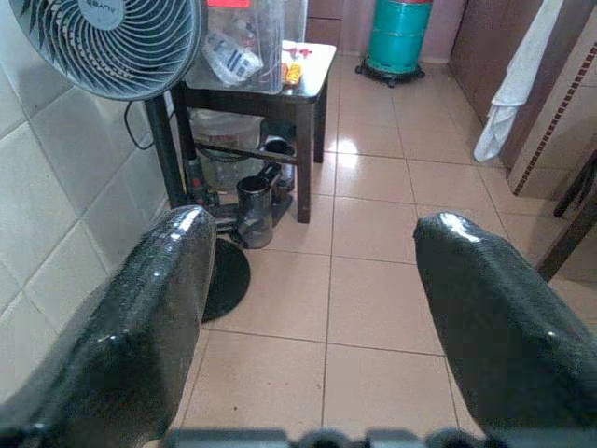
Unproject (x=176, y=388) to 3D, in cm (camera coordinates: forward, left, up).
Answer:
(7.4, 2.4, -3.3)

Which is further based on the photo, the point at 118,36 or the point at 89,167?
the point at 89,167

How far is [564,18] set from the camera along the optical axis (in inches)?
44.04

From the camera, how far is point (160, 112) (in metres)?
0.710

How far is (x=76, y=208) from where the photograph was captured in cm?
78.1

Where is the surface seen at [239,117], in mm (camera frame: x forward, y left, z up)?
(1054, 168, 279)

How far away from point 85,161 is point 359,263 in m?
0.710

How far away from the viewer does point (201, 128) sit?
1014 millimetres

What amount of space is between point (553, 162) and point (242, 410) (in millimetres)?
1170

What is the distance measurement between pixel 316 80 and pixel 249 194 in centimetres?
33.5

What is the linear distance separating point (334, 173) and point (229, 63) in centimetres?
60.7

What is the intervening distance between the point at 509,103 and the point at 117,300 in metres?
1.484

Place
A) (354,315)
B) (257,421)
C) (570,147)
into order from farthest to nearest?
(570,147)
(354,315)
(257,421)

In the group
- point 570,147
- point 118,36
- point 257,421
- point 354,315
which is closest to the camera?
point 118,36

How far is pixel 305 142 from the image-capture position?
0.985 metres

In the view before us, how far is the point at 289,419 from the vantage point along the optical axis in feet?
2.524

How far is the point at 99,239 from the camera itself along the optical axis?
86.9cm

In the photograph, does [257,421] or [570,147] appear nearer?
[257,421]

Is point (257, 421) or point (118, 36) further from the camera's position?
point (257, 421)

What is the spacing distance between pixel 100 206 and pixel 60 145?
0.180 meters

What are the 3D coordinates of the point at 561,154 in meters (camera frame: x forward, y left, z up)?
(1.189, -0.820, 0.198)

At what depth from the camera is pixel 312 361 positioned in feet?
2.794

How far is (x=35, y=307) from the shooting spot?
69.1 centimetres
